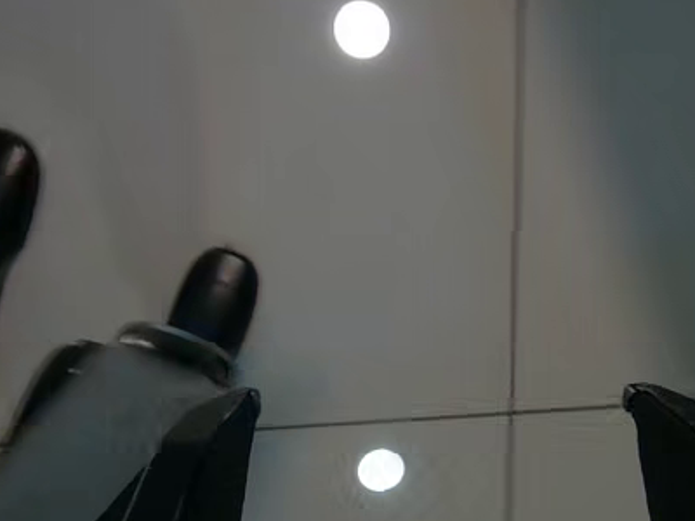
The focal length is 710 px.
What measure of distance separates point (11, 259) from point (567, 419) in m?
0.53

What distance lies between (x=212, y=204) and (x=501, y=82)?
0.28 m

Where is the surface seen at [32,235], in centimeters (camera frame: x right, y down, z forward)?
(-26.8, -2.1, 61.7)

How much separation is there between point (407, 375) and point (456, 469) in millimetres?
109

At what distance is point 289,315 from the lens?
2.092 feet

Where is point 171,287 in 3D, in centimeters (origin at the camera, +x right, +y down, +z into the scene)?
(-15.4, 2.4, 62.6)

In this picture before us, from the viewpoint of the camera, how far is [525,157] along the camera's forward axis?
0.65 m

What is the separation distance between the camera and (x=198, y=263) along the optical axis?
2.037ft

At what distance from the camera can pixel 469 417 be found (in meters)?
0.67

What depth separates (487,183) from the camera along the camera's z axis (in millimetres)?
647

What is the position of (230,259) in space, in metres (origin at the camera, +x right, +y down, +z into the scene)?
(-0.101, 0.000, 0.621)

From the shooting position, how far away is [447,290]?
2.139 feet

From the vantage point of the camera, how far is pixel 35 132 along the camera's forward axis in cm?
61.9

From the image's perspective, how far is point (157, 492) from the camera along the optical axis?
80 millimetres

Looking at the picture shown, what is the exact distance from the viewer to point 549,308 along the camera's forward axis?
0.67 m

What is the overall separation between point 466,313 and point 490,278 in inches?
1.56

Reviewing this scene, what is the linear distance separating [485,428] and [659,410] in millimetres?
598

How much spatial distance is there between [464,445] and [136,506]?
62.6 cm
